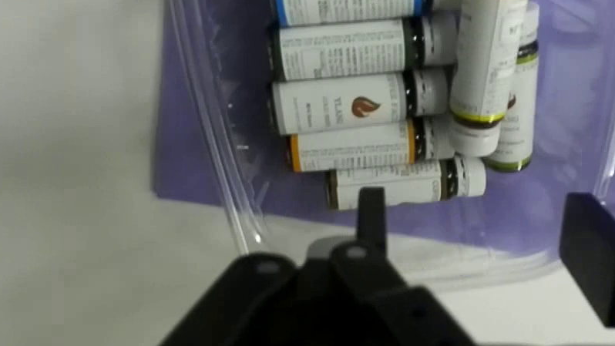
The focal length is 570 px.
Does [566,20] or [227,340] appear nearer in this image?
[227,340]

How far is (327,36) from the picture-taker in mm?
225

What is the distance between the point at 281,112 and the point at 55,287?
190 millimetres

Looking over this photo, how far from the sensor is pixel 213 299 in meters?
0.109

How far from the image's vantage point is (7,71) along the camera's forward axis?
26.6 cm

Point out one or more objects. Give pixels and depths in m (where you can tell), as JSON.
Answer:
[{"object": "yellow-banded bottle", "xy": [490, 50], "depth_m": 0.208}, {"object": "clear plastic container", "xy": [206, 104]}]

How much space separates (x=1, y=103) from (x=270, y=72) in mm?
129

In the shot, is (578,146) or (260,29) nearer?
(260,29)

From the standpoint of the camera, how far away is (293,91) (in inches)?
9.42

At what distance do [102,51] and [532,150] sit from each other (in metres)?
0.199

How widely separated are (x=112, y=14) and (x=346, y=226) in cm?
15.3

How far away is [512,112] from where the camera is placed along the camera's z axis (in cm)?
23.9

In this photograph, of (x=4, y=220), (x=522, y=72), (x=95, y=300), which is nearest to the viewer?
(x=522, y=72)

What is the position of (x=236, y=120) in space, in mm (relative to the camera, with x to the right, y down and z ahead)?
(-33, -25, 274)

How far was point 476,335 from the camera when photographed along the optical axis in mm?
359

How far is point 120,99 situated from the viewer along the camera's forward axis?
0.272 meters

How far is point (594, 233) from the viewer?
0.138m

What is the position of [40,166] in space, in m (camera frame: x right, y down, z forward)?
(-0.130, -0.003, 0.296)
